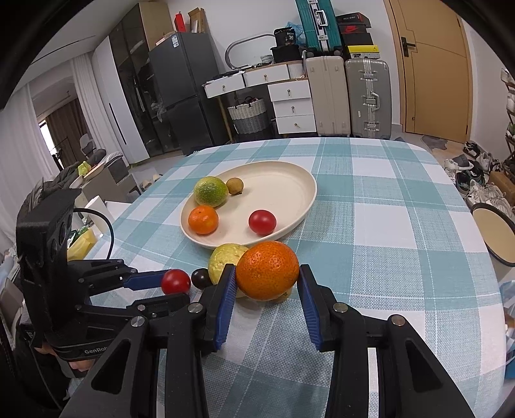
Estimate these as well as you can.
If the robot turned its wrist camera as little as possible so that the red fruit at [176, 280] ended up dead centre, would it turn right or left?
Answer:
left
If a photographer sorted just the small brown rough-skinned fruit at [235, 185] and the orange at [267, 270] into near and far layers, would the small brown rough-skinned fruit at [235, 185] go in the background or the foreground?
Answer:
the background
